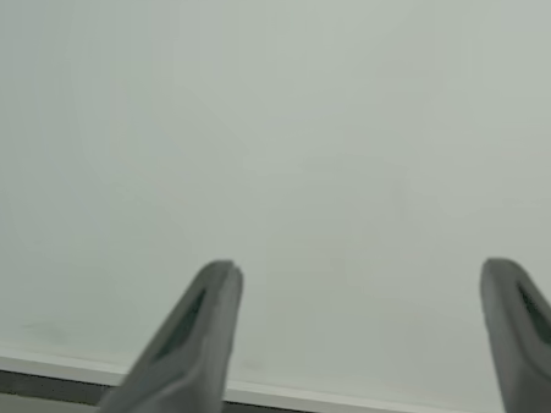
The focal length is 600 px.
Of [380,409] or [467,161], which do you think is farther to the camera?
[380,409]

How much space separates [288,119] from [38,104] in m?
0.25

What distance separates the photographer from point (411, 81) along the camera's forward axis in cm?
59.9

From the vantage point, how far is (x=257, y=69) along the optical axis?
1.986 ft

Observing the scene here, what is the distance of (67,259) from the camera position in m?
0.71

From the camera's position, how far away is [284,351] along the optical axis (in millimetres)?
753

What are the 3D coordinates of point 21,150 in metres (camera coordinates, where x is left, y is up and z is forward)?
(0.264, 0.058, 0.658)

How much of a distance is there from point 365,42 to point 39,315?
0.50 metres

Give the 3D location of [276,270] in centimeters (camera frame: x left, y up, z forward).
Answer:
(-0.3, -7.6, 70.3)

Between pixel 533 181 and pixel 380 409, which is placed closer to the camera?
pixel 533 181

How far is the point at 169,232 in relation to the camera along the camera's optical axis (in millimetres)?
689

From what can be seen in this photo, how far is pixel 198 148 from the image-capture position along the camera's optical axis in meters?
0.65

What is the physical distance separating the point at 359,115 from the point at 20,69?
340 mm

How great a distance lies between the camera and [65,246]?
70.4cm

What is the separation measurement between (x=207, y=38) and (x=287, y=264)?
10.41 inches

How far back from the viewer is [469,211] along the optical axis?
2.152 ft

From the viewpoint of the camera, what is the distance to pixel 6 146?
657 millimetres

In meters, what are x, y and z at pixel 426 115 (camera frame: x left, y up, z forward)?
(-0.159, 0.095, 0.613)

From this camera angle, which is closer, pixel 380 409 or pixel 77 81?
pixel 77 81

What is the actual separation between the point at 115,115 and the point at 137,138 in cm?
3.1

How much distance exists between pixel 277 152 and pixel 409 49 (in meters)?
0.17
